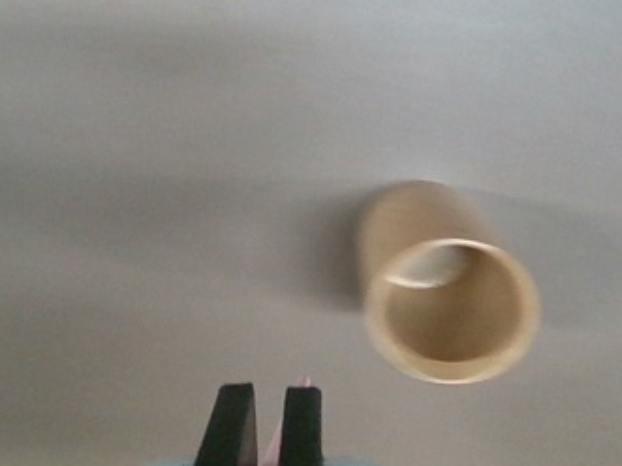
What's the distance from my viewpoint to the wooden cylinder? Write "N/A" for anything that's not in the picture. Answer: 45.1 centimetres
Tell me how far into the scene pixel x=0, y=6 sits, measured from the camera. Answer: 44.8 centimetres
